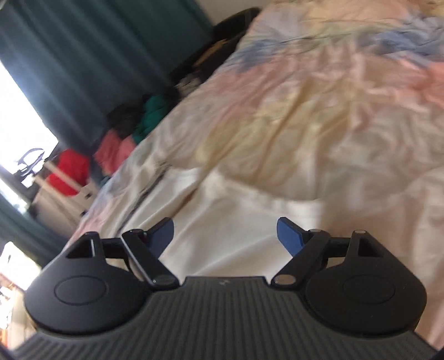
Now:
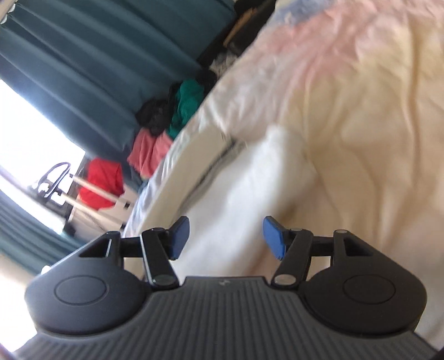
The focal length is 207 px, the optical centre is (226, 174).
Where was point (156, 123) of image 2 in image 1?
[124, 127]
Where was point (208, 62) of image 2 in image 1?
[177, 80]
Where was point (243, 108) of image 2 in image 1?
[183, 134]
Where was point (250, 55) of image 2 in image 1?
[202, 90]
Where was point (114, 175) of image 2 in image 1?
[81, 167]
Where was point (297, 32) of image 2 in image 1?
[237, 78]
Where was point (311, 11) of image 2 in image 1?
[255, 60]
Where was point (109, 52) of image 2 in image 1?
[95, 54]
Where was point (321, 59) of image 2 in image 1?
[237, 107]
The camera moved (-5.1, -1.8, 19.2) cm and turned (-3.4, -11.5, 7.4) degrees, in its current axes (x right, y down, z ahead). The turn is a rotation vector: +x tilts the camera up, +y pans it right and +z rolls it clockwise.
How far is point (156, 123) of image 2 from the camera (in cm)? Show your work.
Match in image 1: (124, 127)
Lens distortion: too large to triangulate
Depth: about 112.8 cm
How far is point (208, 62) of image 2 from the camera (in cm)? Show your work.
Match in image 1: (177, 80)
Lens distortion: too large to triangulate
Depth: about 137.4 cm
